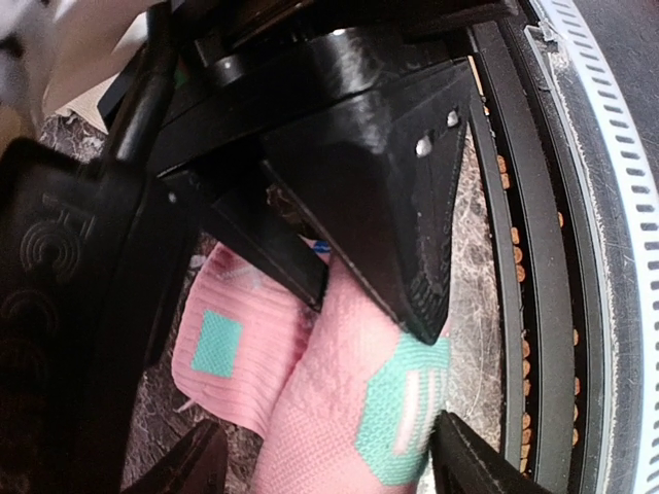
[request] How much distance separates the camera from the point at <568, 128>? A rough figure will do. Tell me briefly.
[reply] Close to 6 inches.
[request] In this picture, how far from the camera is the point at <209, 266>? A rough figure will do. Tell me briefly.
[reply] Close to 5 inches.
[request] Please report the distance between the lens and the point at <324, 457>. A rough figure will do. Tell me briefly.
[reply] The depth is 3 inches.
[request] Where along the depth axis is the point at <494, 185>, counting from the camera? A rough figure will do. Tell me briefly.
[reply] Somewhere near 6 inches.
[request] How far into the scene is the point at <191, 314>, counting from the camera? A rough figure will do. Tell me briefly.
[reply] 5 inches, roughly.
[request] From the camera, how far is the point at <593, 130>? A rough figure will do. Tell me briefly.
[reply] Close to 6 inches.
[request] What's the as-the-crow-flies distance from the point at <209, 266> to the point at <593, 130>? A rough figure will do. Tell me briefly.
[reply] It's about 8 inches.
